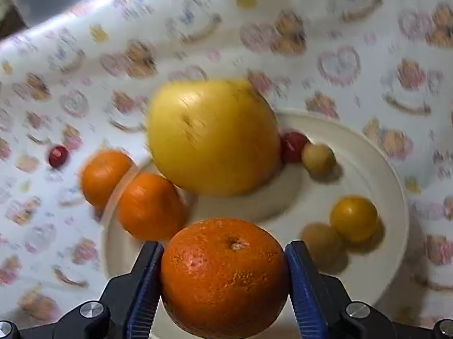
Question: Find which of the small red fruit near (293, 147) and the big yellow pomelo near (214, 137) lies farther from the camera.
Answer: The small red fruit is further.

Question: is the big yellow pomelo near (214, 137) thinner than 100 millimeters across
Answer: Yes

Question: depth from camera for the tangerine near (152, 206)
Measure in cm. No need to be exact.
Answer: Depth: 20 centimeters.

